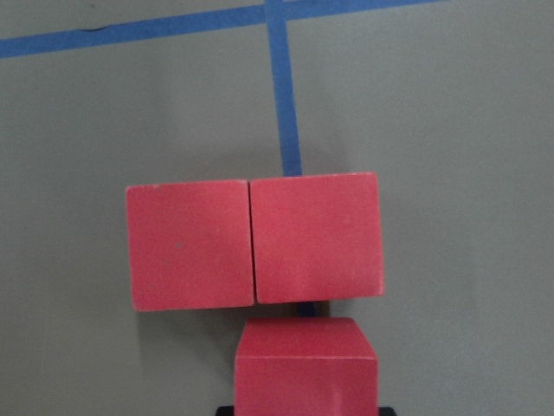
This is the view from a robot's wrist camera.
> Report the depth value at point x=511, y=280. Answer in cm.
20
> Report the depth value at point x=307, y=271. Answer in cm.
16
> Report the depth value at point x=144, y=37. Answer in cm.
21
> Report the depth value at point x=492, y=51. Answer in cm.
20
